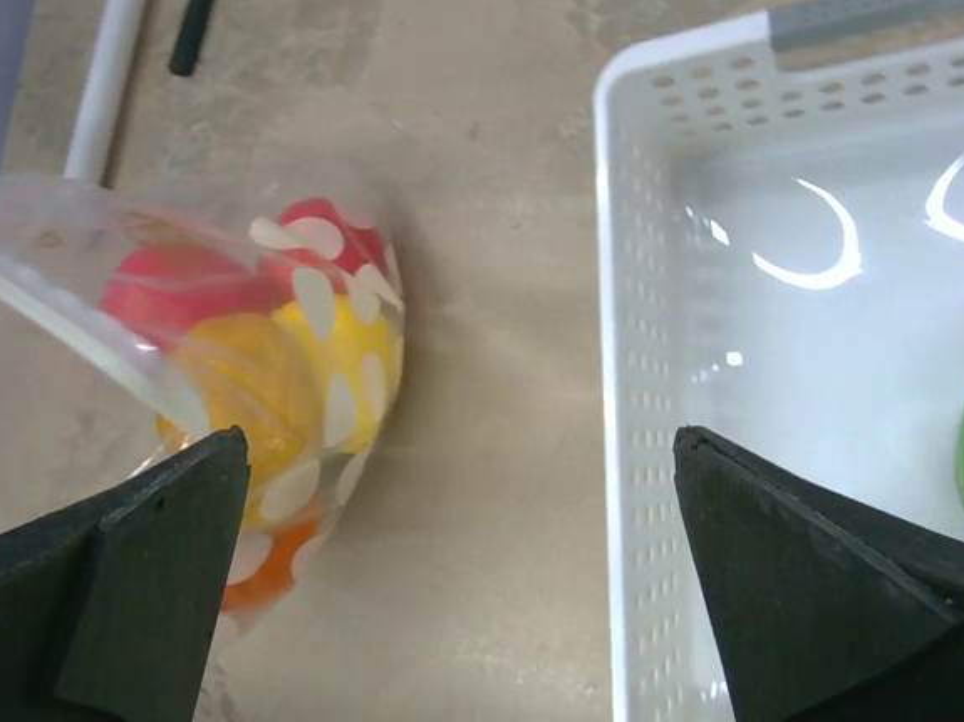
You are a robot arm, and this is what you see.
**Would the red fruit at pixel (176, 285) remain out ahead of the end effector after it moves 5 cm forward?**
Yes

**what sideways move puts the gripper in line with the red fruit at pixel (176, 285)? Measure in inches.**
4.4 in to the left

